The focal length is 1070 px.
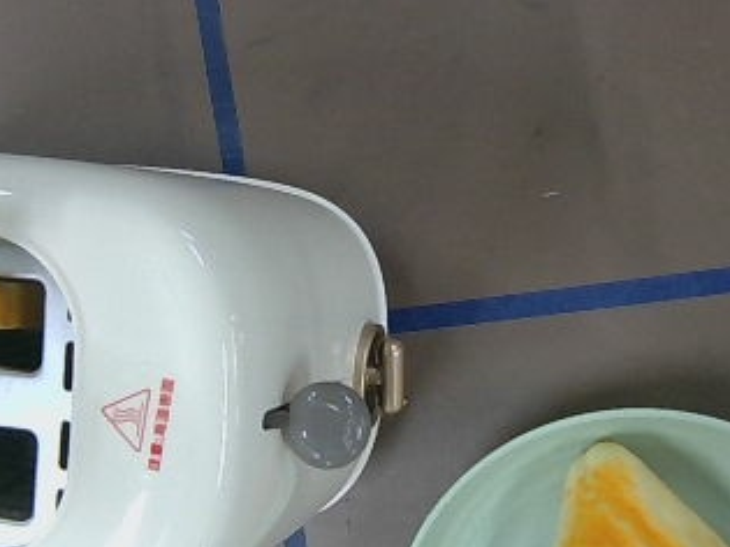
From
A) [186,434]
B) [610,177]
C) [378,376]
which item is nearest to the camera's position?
[186,434]

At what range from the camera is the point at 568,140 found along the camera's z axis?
0.409 m

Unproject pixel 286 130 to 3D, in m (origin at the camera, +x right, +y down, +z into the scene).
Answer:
(-0.032, -0.058, 0.436)

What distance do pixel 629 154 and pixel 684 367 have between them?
85 mm

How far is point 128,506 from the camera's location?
283 mm

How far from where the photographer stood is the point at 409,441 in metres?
0.437

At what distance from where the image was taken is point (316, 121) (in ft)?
1.418

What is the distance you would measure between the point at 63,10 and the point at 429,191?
172 mm

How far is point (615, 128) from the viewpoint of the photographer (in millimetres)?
404

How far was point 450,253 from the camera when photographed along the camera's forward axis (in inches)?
16.71

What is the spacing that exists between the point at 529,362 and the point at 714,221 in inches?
3.52

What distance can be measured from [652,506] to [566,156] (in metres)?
0.135

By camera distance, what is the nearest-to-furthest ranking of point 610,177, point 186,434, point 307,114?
1. point 186,434
2. point 610,177
3. point 307,114

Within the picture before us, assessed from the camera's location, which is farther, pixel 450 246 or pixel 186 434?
pixel 450 246

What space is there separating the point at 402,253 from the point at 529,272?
0.051 m

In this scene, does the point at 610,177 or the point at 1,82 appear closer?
the point at 610,177

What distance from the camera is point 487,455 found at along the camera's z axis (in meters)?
0.402

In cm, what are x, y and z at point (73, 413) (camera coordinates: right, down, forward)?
(-7.7, 3.7, 28.7)

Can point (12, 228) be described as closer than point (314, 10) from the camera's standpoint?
Yes

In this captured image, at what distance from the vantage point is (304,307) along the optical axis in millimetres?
308

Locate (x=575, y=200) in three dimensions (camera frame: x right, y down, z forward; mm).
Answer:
(81, -28, 411)

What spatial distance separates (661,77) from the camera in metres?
0.398

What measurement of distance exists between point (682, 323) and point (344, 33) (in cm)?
17.4
